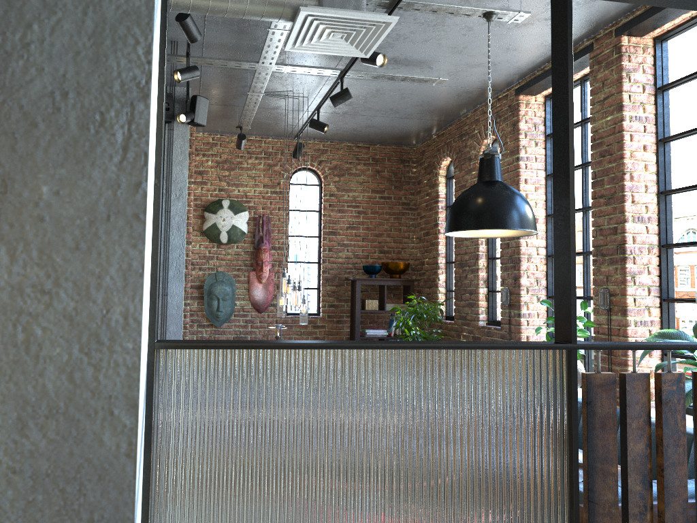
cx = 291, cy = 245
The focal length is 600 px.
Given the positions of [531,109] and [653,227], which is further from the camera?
[531,109]

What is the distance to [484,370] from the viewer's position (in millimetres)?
1028

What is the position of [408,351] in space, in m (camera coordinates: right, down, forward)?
(0.20, 0.18, 1.01)

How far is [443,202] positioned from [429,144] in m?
0.75

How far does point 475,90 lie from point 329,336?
10.5ft

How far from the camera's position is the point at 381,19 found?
3.00 metres

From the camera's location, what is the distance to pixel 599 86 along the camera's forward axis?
408 centimetres

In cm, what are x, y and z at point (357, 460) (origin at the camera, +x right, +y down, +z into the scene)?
(11, 35, 98)

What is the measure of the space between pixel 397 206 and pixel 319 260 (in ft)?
3.82

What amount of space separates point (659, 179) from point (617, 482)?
135 inches

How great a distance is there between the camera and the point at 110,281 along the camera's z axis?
0.79m

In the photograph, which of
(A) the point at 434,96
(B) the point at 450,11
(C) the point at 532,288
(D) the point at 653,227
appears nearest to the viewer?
(B) the point at 450,11

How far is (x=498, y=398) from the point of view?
1.03m

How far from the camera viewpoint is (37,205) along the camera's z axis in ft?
2.57

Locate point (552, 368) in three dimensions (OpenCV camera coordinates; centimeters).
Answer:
(46, 21, 105)

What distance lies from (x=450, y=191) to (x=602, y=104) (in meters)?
2.68

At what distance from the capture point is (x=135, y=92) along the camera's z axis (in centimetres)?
82

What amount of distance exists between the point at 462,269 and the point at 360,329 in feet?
5.29

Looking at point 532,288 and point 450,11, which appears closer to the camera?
point 450,11

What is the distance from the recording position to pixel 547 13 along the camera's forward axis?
3.87 metres

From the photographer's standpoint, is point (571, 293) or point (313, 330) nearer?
point (571, 293)

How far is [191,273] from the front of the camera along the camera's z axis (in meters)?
6.81

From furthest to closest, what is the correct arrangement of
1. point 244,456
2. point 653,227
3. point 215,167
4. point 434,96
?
point 215,167 → point 434,96 → point 653,227 → point 244,456
